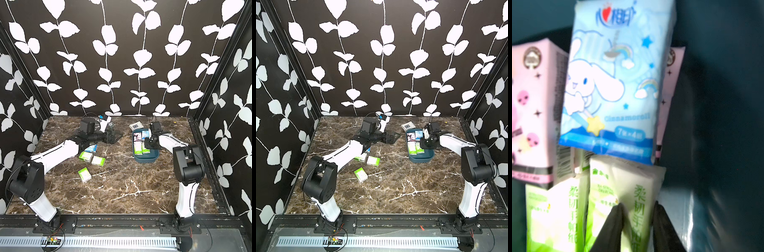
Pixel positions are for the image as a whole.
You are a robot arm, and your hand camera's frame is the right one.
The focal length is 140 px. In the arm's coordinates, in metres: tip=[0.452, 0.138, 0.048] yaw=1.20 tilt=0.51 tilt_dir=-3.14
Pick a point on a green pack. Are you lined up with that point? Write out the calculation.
Green pack: at (623, 187)
Going straight down, the gripper lands at: (636, 210)
Error right in the picture ≈ -0.006 m
Error up in the picture ≈ 0.017 m
Picture right, in the arm's axes = (cos(yaw), sin(yaw)) = (cos(1.20), sin(1.20)) = (0.362, 0.932)
Picture up, in the arm's axes = (-sin(yaw), cos(yaw)) = (-0.932, 0.362)
Move = error right * picture right + error up * picture up = -0.006 * (0.362, 0.932) + 0.017 * (-0.932, 0.362) = (-0.018, 0.001) m
Target = tip + move = (0.452, 0.138) + (-0.018, 0.001) = (0.434, 0.139) m
Length of the move = sqrt((-0.018)^2 + 0.001^2) = 0.018 m
Lined up (within 0.02 m)? 0.018 < 0.02, so yes
